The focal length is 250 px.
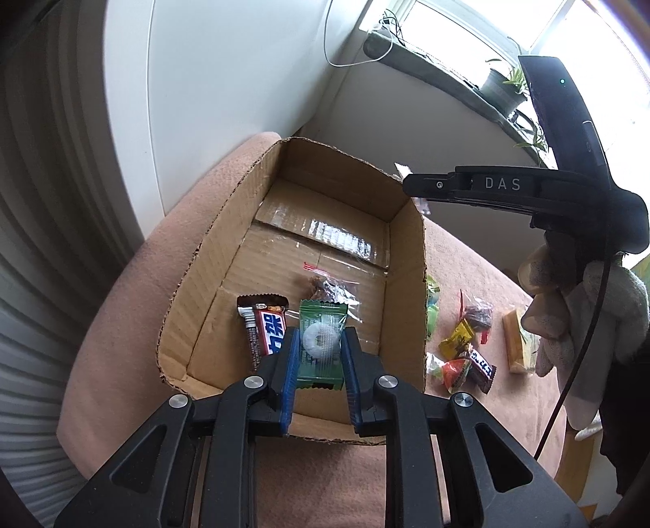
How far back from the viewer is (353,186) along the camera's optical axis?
0.283 meters

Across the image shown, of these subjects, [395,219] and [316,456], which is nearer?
[316,456]

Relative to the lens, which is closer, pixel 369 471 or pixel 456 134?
pixel 369 471

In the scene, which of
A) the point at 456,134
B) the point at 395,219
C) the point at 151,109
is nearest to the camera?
the point at 151,109

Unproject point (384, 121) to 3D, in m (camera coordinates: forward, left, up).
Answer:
(0.617, -0.185, 0.433)

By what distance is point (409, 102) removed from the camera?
54.5 centimetres

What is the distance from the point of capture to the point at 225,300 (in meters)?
0.196

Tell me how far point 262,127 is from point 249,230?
0.808 ft

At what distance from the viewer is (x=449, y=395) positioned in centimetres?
22.6

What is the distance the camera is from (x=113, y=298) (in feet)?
0.536

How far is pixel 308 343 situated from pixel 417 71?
702 mm

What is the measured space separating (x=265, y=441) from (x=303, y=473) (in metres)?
0.041

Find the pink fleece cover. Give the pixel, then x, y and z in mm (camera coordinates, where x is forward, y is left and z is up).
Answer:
(122, 325), at (157, 165, -46)

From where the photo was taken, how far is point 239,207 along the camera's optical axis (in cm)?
19.9

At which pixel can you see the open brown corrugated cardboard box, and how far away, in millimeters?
(406,260), 241 millimeters

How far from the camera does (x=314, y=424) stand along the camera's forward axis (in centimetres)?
15.4

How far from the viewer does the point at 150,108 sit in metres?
0.124

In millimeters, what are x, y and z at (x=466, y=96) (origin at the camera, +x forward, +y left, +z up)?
(462, -390, 466)

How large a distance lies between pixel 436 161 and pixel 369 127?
0.229 metres
